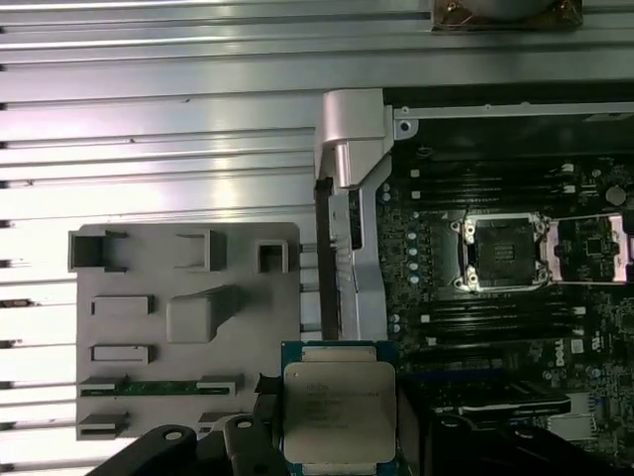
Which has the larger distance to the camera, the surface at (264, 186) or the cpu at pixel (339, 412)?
The farther one is the surface at (264, 186).
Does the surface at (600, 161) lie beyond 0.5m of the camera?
no
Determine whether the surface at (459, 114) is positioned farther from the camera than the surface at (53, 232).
no
